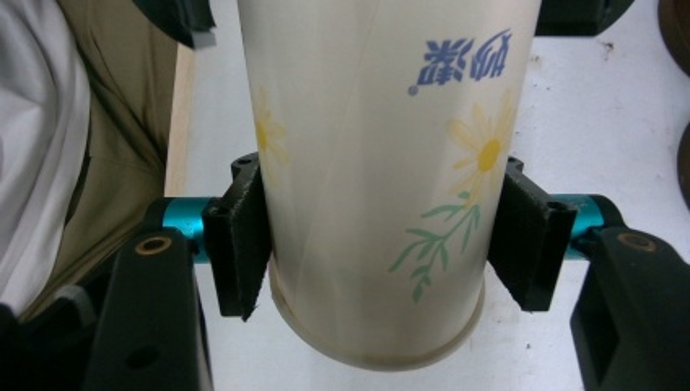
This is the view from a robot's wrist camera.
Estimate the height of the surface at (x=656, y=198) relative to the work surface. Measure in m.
~0.000 meters
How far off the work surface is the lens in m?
~0.203 meters
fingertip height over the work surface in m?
~0.091 meters
